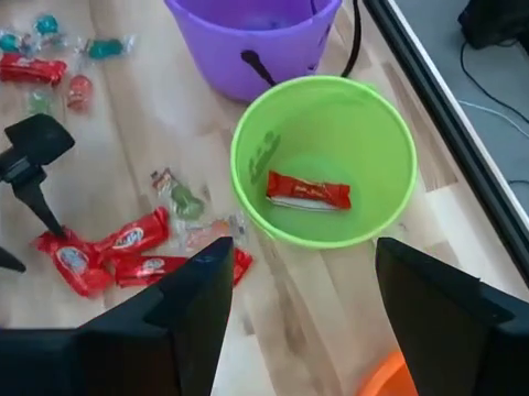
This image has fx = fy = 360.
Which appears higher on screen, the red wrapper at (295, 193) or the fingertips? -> The red wrapper at (295, 193).
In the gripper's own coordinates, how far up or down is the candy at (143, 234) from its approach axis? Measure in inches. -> Down by 4.2 in.
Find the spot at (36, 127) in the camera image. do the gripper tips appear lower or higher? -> Lower.
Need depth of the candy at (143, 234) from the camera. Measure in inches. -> About 14.3 in.
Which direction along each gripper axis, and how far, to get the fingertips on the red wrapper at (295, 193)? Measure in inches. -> Right by 0.2 in, down by 2.8 in, forward by 10.1 in.
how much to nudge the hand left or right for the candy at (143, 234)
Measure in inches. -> Left by 5.9 in.
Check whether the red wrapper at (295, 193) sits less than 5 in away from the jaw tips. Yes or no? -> No.
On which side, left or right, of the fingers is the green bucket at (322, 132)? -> Right.
